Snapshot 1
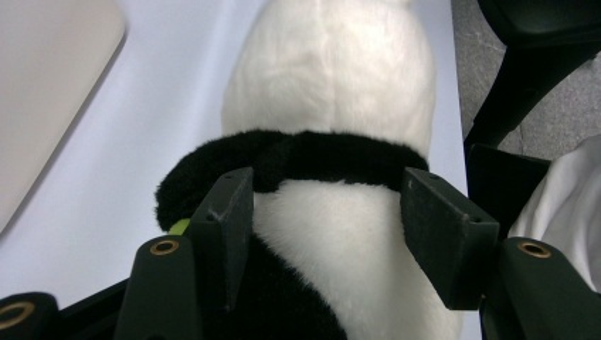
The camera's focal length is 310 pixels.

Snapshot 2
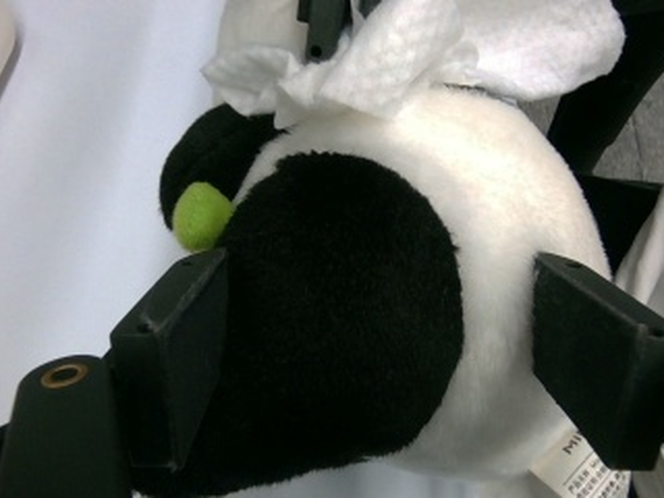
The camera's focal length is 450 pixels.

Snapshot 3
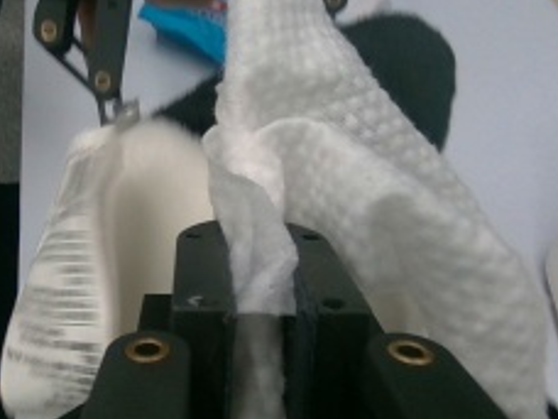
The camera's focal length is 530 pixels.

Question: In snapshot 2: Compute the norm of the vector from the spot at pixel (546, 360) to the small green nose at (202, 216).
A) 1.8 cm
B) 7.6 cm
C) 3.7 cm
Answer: B

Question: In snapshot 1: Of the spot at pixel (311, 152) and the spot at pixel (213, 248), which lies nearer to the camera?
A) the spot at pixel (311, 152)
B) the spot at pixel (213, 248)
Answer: B

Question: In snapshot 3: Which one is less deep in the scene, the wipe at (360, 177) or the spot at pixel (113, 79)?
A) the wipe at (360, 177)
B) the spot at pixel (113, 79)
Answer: A

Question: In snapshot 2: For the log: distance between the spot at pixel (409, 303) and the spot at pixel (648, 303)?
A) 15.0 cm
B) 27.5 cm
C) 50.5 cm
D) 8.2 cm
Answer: B

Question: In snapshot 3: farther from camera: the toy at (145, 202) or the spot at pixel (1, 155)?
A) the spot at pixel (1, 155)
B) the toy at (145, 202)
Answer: A

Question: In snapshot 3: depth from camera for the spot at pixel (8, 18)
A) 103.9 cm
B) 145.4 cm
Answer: B

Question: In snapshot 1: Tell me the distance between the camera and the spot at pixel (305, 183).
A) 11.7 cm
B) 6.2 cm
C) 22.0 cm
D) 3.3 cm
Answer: A

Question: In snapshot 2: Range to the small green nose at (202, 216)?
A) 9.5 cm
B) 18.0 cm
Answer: A

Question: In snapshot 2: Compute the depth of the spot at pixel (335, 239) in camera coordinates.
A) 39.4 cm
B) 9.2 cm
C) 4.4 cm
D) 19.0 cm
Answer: B

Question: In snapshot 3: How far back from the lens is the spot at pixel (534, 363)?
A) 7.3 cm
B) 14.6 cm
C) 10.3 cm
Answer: C

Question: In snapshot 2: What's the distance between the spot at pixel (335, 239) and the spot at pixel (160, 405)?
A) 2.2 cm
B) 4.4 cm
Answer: B

